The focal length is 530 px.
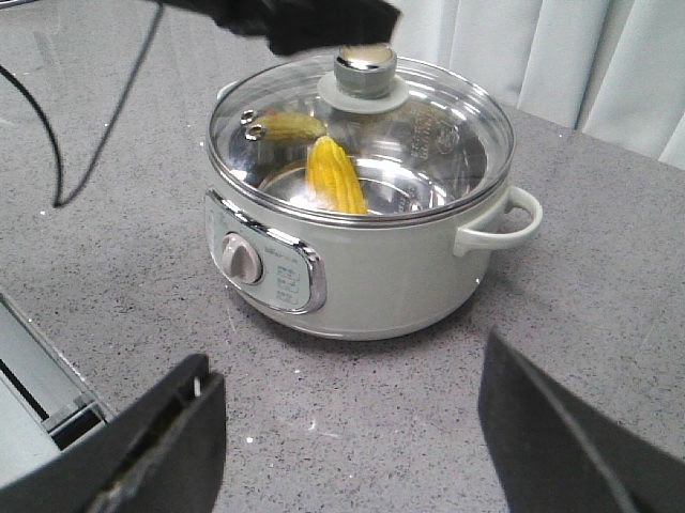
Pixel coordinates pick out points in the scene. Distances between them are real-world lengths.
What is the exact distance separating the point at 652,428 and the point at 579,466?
381mm

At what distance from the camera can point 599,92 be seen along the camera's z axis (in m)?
0.665

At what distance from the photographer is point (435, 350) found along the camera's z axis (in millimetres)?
430

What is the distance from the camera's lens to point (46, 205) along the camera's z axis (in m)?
0.554

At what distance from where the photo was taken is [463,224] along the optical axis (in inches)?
14.04

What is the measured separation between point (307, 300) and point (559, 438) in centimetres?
29.4

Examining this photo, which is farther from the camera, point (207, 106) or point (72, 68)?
point (72, 68)

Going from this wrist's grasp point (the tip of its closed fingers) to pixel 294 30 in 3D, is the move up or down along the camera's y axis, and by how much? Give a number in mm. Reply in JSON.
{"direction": "up", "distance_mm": 155}

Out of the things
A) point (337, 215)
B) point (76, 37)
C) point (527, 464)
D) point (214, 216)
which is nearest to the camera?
point (527, 464)

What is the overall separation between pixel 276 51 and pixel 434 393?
0.873 feet

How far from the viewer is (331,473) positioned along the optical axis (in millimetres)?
351

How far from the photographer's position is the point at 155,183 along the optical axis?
59.0 centimetres

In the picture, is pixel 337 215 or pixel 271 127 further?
pixel 271 127

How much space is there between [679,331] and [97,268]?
51.5 centimetres

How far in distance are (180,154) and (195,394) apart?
1.903 feet

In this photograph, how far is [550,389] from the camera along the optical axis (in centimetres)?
9.1

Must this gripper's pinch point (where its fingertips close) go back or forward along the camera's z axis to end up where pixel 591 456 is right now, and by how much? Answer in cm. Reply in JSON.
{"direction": "back", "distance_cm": 4.5}

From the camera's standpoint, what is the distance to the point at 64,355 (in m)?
0.416

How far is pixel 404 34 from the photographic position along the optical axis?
818 millimetres

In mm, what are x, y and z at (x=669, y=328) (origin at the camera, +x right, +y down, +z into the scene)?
(283, 73, 456)

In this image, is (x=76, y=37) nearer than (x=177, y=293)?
No

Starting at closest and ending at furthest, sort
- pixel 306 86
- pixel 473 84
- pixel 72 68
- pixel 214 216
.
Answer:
pixel 214 216, pixel 473 84, pixel 306 86, pixel 72 68

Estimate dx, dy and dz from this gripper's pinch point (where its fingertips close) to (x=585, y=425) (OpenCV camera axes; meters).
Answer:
(0.034, -0.005, -0.037)

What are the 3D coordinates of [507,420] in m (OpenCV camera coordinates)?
(0.031, 0.033, 0.099)

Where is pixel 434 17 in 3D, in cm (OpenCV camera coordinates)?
(13.6, -32.6, 76.2)

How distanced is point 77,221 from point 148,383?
223 millimetres

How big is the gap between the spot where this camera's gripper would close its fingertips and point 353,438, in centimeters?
27.5
